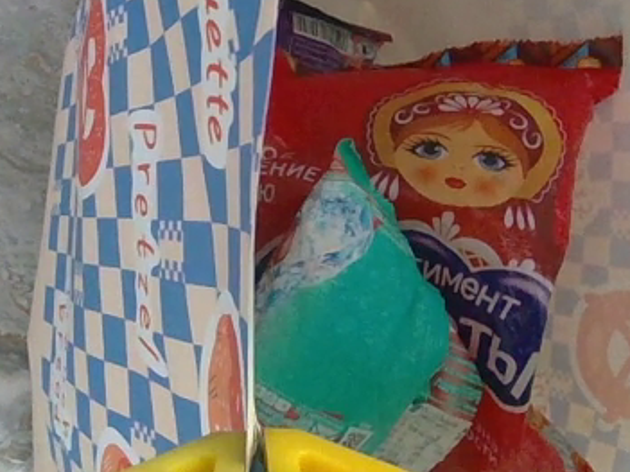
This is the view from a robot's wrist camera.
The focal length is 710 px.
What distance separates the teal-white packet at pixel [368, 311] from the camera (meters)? 0.214 meters
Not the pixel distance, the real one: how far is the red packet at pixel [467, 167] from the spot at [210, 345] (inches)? 6.6 inches
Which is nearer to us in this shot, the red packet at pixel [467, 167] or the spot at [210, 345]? the spot at [210, 345]
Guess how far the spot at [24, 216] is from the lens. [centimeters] 31.7 centimeters
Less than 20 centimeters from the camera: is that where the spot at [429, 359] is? no
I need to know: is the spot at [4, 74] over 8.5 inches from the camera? yes
